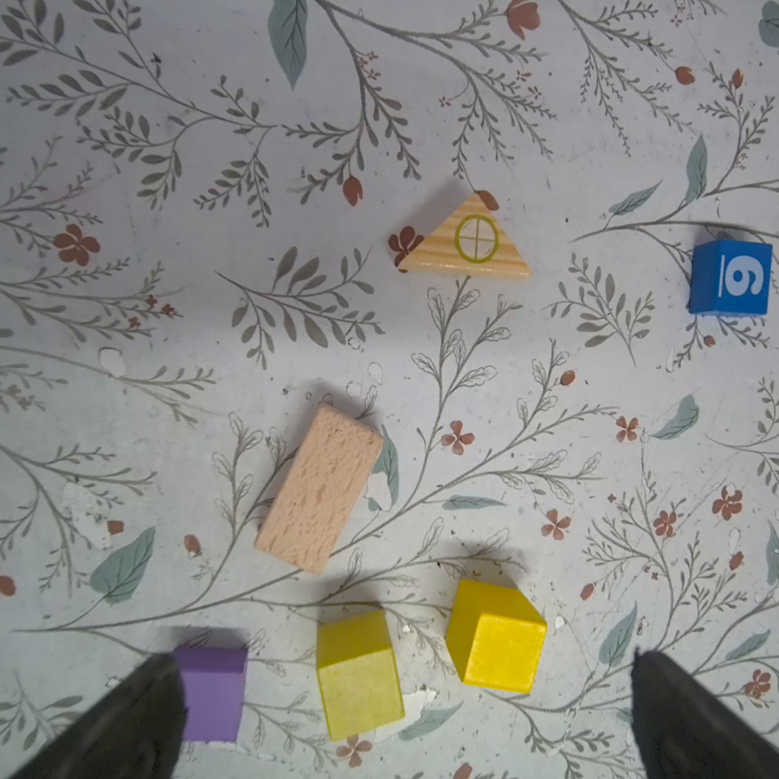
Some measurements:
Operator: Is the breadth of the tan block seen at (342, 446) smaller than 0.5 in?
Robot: no
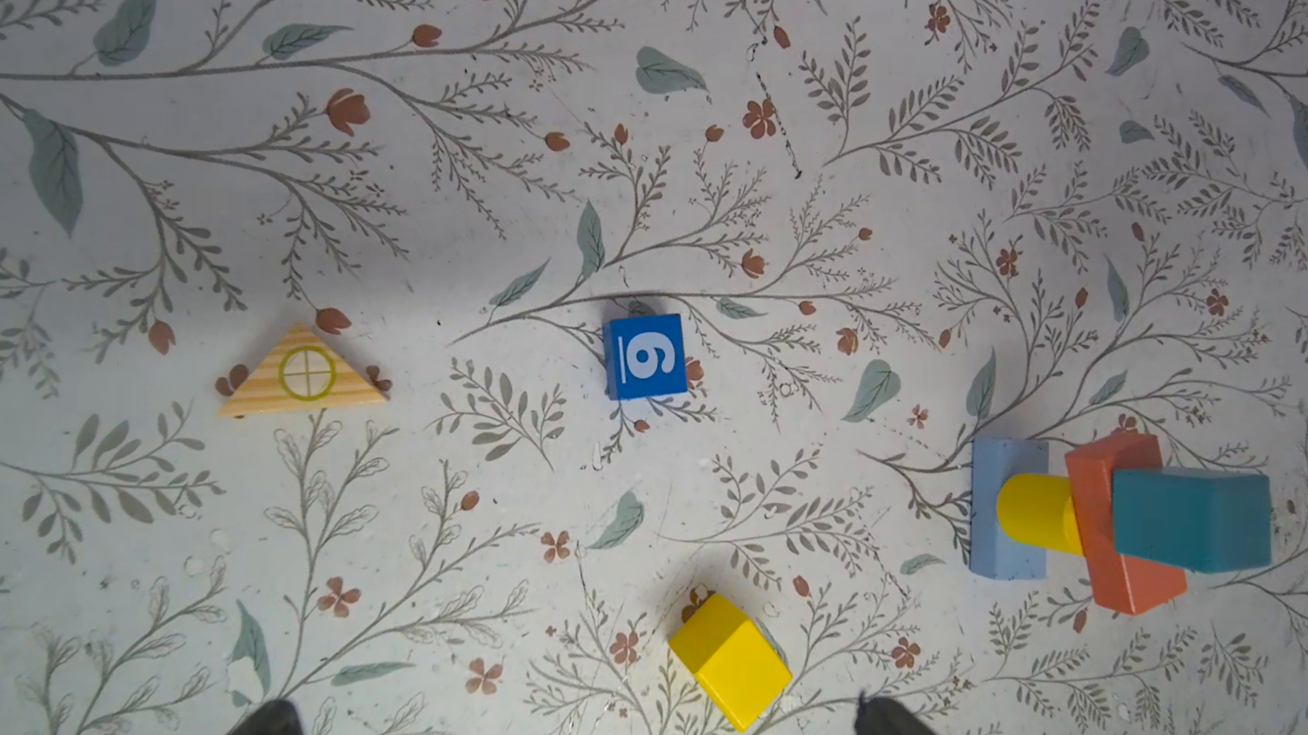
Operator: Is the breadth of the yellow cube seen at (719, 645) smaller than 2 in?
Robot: yes
